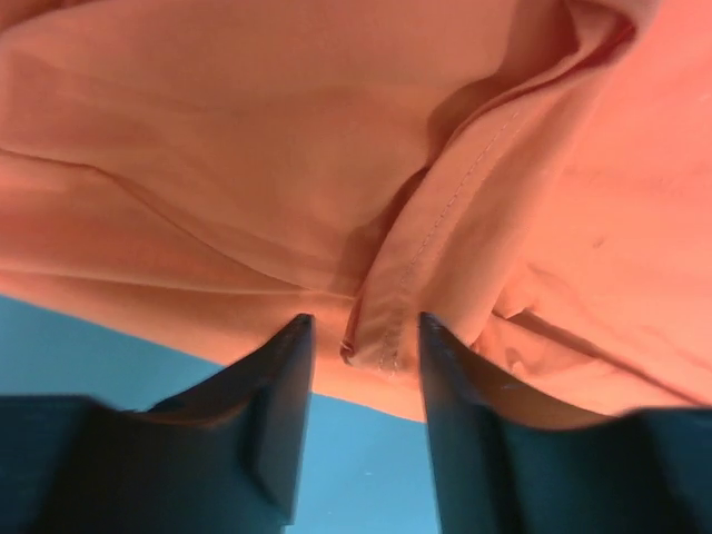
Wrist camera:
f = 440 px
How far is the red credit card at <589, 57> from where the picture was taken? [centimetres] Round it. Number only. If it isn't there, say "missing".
missing
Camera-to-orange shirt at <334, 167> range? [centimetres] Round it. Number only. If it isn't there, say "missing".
13
